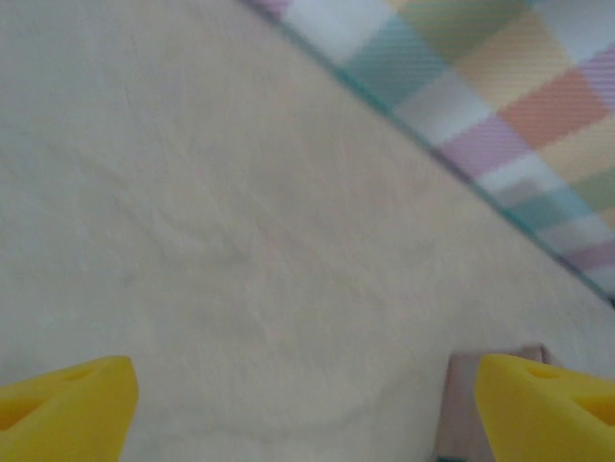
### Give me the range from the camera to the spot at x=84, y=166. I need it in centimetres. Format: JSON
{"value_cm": 23.6}

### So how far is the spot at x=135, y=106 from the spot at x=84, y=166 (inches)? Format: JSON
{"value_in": 2.4}

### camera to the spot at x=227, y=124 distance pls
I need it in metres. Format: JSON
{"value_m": 0.311}

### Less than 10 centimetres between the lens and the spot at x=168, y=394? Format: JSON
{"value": false}

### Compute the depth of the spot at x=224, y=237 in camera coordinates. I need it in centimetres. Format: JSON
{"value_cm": 27.8}

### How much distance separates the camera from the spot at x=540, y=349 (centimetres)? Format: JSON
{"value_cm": 32.4}

